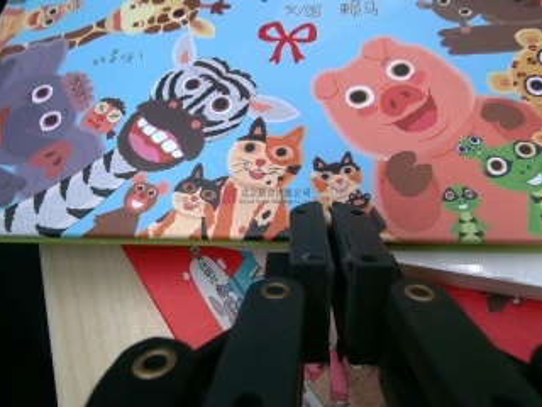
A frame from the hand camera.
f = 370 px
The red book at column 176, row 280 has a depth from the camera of 13.2 cm.
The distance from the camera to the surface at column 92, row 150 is 12.4 cm.
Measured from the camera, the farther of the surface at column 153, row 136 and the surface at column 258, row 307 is the surface at column 153, row 136.
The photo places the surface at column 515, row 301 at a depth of 10.7 cm.
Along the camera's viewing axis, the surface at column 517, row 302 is 10.7 cm out.
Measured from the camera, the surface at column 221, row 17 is 15.0 cm away.
